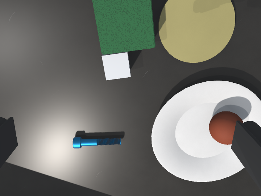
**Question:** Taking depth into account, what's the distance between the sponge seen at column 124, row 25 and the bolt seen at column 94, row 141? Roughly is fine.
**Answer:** about 6 inches

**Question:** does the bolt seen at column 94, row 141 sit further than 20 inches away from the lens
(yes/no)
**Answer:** no

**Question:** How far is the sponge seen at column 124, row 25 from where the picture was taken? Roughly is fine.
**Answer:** about 10 inches

